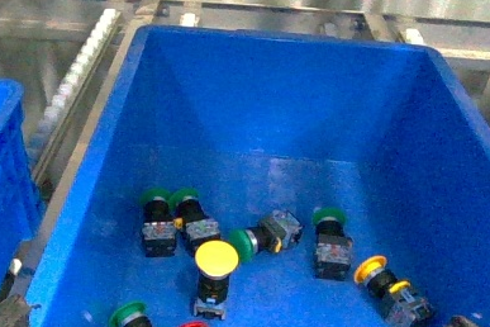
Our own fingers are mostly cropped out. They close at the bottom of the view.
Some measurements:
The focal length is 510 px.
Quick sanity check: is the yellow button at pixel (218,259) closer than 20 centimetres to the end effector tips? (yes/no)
No.
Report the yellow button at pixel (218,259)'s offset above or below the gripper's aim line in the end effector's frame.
22.3 centimetres down.
